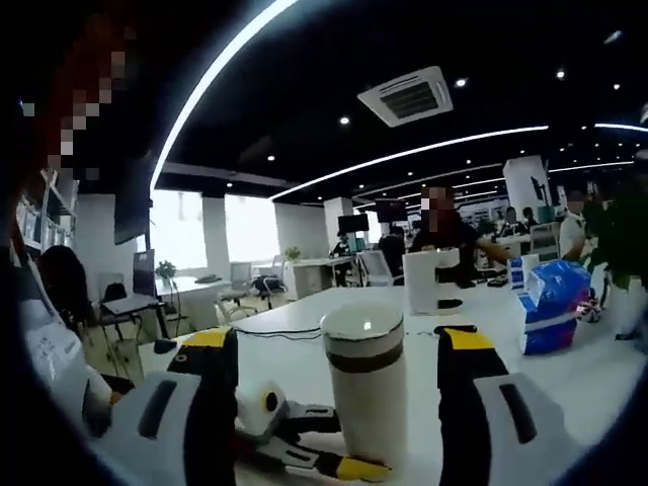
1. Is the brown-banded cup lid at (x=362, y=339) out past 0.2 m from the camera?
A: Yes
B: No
B: No
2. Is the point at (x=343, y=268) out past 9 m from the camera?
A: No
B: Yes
A: No
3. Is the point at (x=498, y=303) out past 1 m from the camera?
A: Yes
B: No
B: No
